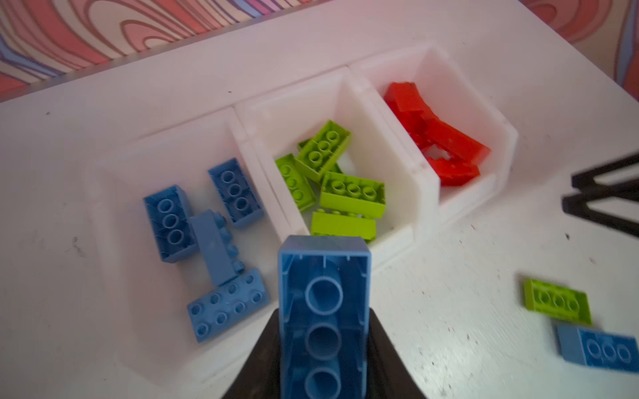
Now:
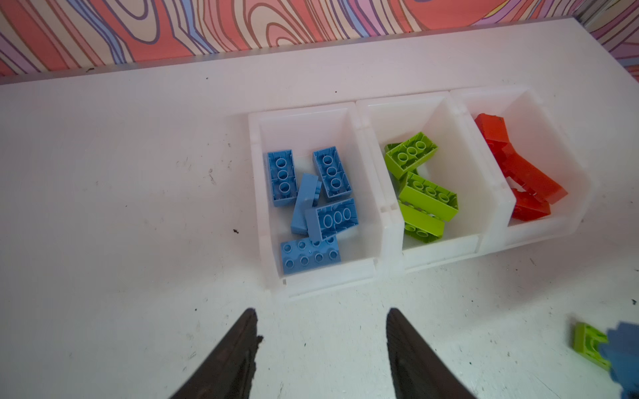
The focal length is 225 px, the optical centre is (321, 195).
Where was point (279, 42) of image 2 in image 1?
[147, 44]
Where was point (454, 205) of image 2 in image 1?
[381, 199]
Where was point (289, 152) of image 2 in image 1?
[173, 188]
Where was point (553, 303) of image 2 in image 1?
[500, 264]
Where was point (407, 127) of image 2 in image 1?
[315, 117]
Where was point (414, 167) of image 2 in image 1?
[332, 163]
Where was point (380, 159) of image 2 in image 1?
[275, 173]
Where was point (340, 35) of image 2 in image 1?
[225, 20]
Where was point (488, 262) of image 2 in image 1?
[432, 243]
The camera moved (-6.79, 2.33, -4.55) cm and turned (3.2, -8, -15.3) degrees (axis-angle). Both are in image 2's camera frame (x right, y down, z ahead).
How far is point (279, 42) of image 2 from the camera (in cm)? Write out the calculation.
In image 1: (147, 44)
Lens distortion: small, but non-square pixels can throw off triangulation
Depth ~ 41.8 cm
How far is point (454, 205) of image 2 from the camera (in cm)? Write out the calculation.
In image 1: (381, 199)
Lens distortion: small
With the camera's turn undone = (381, 199) rotated by (-3.2, 8, 15.3) degrees = (411, 233)
Disparity in x = 411 - 454 = -43 px
Pixels from centre = 411 - 321 = 90 px
Depth = (focal length * move right - pixels from centre * move ahead) / disparity = (225 * (-6.79) - 90 * (-4.55)) / (-43) = (-1527.75 - (-409.5)) / (-43) = -1118.25 / (-43) = 26.0 cm
